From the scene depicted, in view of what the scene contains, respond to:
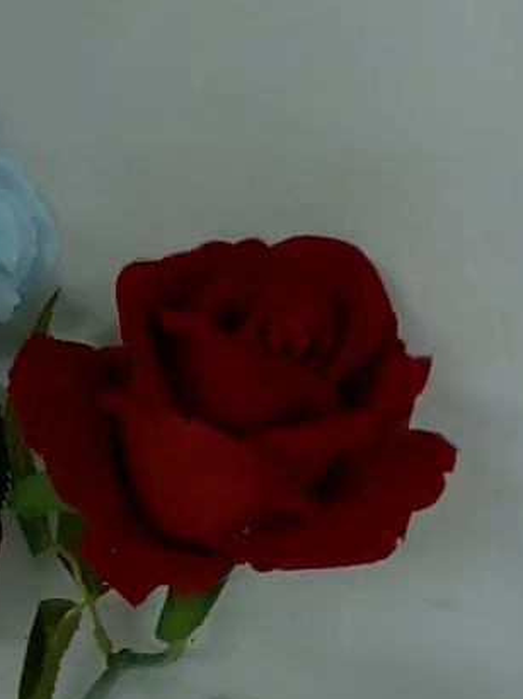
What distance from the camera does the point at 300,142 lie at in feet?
0.552

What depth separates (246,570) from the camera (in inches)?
7.99

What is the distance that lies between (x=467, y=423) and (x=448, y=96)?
82 mm

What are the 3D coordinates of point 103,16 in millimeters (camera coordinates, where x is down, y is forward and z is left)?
(-85, 172, 40)

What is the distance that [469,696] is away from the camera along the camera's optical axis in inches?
7.72

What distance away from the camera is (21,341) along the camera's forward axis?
201mm

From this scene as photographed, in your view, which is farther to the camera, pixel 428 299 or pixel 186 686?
pixel 186 686

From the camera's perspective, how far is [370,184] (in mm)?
167

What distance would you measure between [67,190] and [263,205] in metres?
0.056

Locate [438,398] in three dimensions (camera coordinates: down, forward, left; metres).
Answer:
(0.013, 0.176, -0.047)

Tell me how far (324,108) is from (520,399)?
0.088 meters

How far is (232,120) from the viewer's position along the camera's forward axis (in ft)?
0.560

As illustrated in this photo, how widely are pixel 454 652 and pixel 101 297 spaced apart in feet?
0.479

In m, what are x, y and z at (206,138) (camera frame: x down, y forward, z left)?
(-0.054, 0.173, 0.014)

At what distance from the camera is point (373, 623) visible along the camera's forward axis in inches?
7.77

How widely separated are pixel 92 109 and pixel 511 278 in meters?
0.116

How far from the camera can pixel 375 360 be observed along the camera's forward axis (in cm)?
16.8

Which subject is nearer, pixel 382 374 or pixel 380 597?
pixel 382 374

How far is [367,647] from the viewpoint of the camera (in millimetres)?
200

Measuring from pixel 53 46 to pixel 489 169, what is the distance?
116 mm
